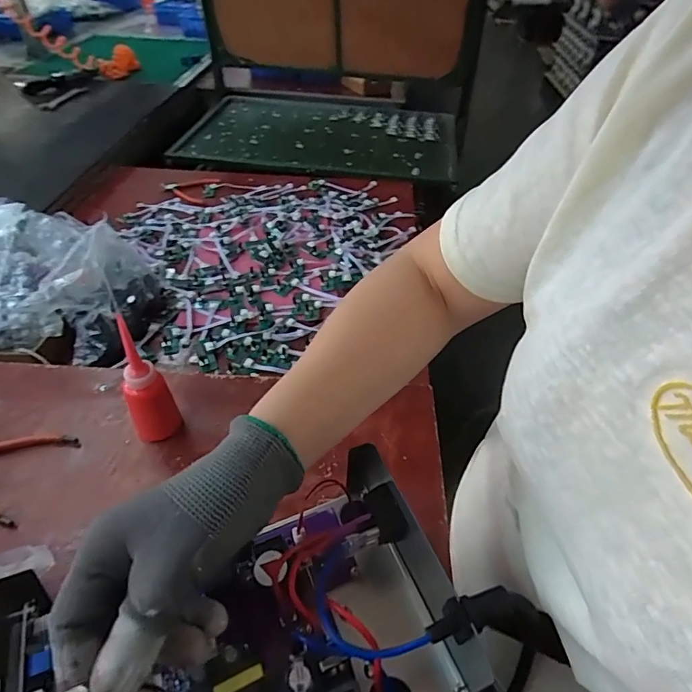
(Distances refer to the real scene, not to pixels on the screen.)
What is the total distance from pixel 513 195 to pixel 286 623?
29.0 centimetres

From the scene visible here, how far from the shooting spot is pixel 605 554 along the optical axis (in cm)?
20.4

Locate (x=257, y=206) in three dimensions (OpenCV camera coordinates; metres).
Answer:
(-0.206, -0.326, 1.092)

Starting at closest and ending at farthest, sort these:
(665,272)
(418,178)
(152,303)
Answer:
1. (665,272)
2. (152,303)
3. (418,178)

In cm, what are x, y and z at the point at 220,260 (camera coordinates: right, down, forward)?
(-24.8, -17.1, 93.8)

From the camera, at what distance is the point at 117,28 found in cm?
217.0

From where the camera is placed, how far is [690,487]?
18.0 cm

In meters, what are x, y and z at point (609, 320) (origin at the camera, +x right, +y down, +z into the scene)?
(0.116, -0.011, 0.203)

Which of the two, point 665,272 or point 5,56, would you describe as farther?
point 5,56

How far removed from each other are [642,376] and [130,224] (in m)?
1.067

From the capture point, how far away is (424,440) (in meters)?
0.560

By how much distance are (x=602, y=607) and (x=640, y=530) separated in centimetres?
4.0

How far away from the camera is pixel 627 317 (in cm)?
19.7

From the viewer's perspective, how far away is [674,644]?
0.579 ft

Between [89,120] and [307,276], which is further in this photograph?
[89,120]

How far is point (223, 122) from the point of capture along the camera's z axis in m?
1.565

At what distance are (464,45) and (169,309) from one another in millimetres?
1351

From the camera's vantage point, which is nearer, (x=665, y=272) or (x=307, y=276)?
(x=665, y=272)

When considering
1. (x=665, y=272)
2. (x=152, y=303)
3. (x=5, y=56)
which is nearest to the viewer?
(x=665, y=272)

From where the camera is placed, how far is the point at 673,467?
0.610 feet

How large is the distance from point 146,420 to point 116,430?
57 mm

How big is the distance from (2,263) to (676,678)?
915 mm

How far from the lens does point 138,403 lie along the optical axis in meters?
0.512
